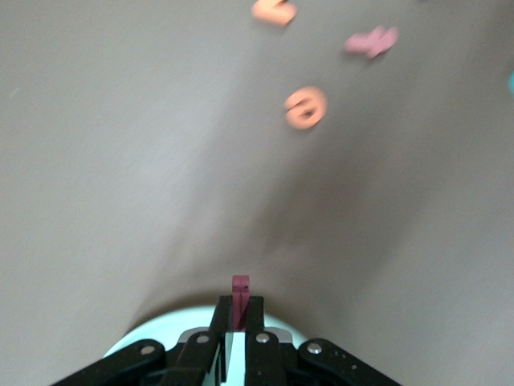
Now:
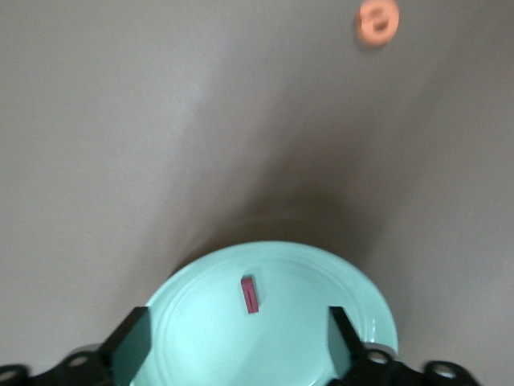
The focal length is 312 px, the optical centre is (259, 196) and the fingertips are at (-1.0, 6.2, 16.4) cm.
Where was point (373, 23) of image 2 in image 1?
[300, 110]
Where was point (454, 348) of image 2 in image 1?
out of view
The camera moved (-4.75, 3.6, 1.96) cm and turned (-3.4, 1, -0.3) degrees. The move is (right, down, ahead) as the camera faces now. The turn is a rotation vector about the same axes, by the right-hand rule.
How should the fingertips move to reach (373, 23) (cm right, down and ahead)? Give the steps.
In image 1: (300, 110)
Lens distortion: small
Corrected for the turn = (300, 110) rotated by (3.4, -1, 0.3) degrees = (296, 90)
Parallax in x = 296 - 373 = -77 px
Pixels from centre = 296 - 259 = 37 px
Depth = (focal length * move right - pixels from centre * move ahead) / parallax = (312 * (-4.75) - 37 * 1.96) / (-77) = (-1482 - 72.52) / (-77) = -1554.52 / (-77) = 20.2 cm
Right of the camera = (x - centre x) * depth / focal length = (373 - 259) * 20.2 / 312 = 7.4 cm
Down from the camera = (y - centre y) * depth / focal length = (23 - 196) * 20.2 / 312 = -11.2 cm
From the fingertips = (right, down, depth) - fingertips = (7.4, -11.2, 20.2) - (-1.0, 6.2, 16.4) = (8.4, -17.4, 3.8) cm
Between the fingers? no
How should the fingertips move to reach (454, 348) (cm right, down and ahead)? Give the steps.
In image 1: out of view, so can't triangulate
Estimated depth: about 26.3 cm
Right of the camera: about 16.6 cm
Down from the camera: about 13.0 cm
From the fingertips = (right, down, depth) - fingertips = (16.6, 13.0, 26.3) - (-1.0, 6.2, 16.4) = (17.6, 6.8, 9.9) cm
Between the fingers? no
